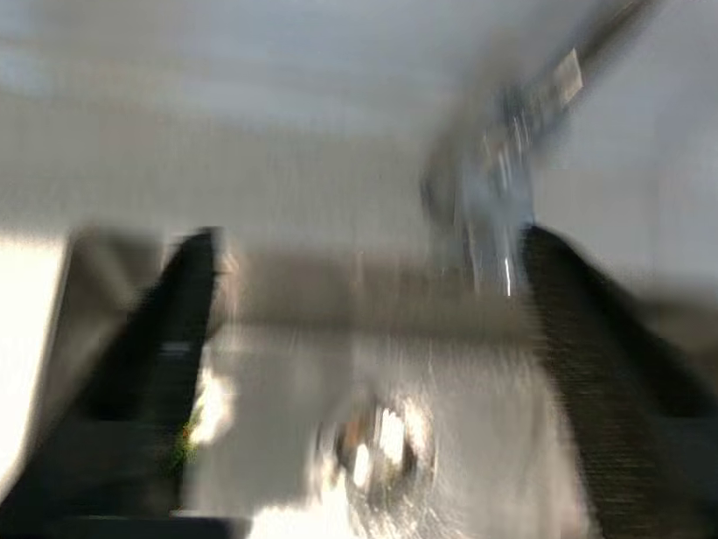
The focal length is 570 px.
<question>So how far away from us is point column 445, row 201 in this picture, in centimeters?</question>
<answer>37.8 cm</answer>
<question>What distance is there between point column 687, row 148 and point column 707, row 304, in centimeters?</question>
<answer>12.1 cm</answer>
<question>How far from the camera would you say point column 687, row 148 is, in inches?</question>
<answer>17.5 in</answer>
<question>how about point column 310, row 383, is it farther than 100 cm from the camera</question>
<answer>Nope</answer>
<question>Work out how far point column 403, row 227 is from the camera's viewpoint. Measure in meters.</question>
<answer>0.409 m</answer>
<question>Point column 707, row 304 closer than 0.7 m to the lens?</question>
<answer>Yep</answer>
